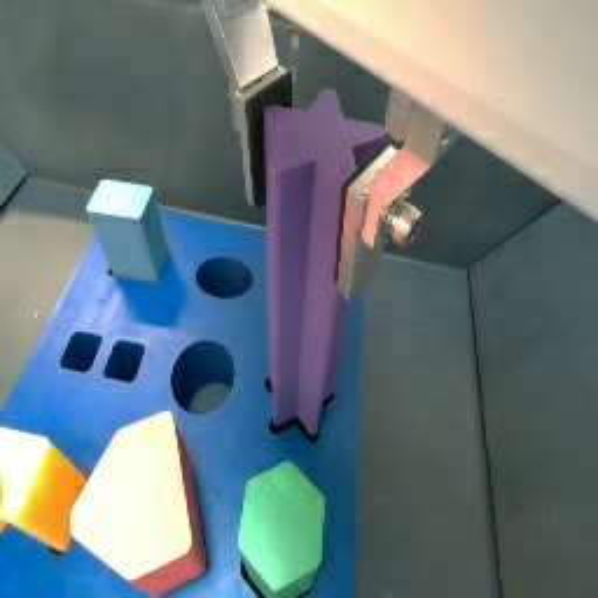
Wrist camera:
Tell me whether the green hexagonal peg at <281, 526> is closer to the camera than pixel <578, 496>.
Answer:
Yes
